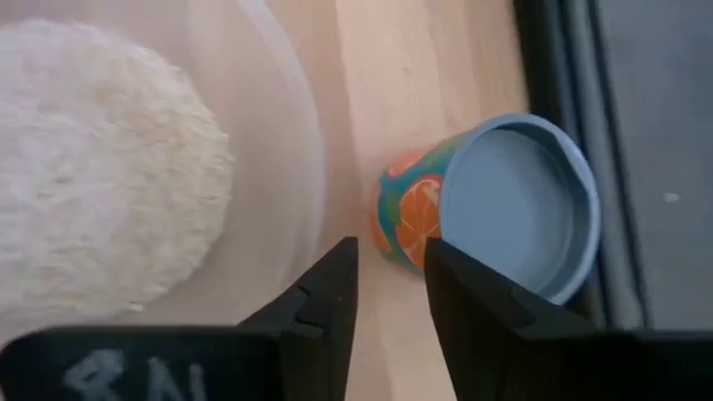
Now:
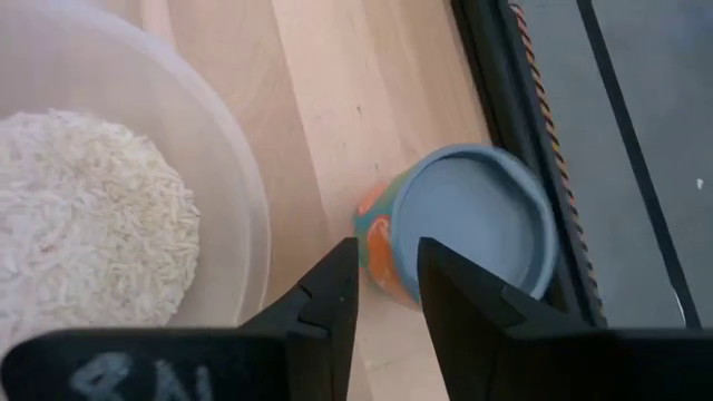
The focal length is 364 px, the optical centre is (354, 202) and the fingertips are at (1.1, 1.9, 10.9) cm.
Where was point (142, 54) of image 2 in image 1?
out of view
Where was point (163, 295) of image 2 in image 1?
[187, 246]
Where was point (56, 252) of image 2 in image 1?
[71, 185]
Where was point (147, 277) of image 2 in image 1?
[171, 225]
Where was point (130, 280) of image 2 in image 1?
[153, 225]
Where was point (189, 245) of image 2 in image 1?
[220, 194]
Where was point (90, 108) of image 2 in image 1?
[118, 27]
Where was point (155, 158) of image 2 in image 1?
[188, 93]
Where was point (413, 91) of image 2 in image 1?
[462, 60]
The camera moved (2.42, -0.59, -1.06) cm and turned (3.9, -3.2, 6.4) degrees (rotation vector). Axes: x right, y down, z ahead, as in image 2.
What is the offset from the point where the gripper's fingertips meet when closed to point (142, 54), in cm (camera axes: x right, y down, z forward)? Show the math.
Same point in image 1: out of view, so can't triangulate
Depth ≈ 13.4 cm
Right of the camera = (x - centre x) * depth / focal length = (142 - 354) * 13.4 / 364 = -7.8 cm
Down from the camera = (y - centre y) * depth / focal length = (54 - 202) * 13.4 / 364 = -5.4 cm
Offset = (right, down, depth) - fingertips = (-7.8, -5.4, 13.4) - (1.1, 1.9, 10.9) = (-8.9, -7.3, 2.5) cm
Between the fingers? no
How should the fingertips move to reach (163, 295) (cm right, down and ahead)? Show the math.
Same point in image 1: (187, 246)
Lens distortion: small
With the camera's turn undone = (187, 246) rotated by (-3.9, 3.2, -6.4) degrees = (216, 287)
Shift in x = 216 - 163 = 53 px
Pixels from centre = 216 - 354 = -138 px
Depth = (focal length * move right - pixels from centre * move ahead) / shift = (364 * 2.42 - (-138) * (-1.06)) / 53 = (880.88 - 146.28) / 53 = 734.6 / 53 = 13.9 cm
Right of the camera = (x - centre x) * depth / focal length = (163 - 354) * 13.9 / 364 = -7.3 cm
Down from the camera = (y - centre y) * depth / focal length = (295 - 202) * 13.9 / 364 = 3.6 cm
Offset = (right, down, depth) - fingertips = (-7.3, 3.6, 13.9) - (1.1, 1.9, 10.9) = (-8.4, 1.7, 3.0) cm
Between the fingers? no
